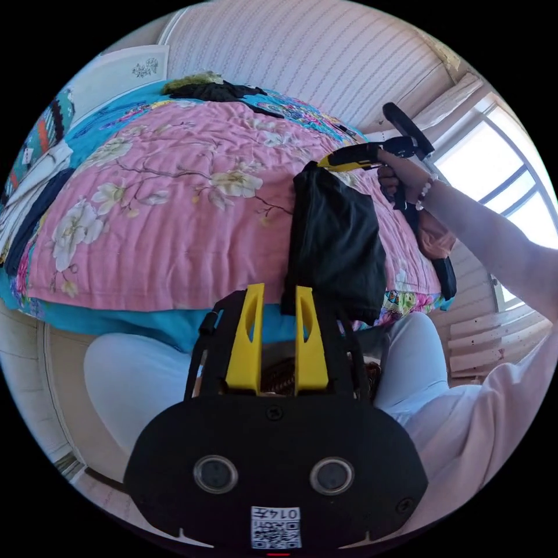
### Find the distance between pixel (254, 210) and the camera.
253 millimetres

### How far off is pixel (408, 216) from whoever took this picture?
582 millimetres

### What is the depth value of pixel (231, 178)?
255 millimetres

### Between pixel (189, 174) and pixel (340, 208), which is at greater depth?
Pixel (340, 208)

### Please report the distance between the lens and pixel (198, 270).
194 millimetres

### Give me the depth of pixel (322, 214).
274 millimetres

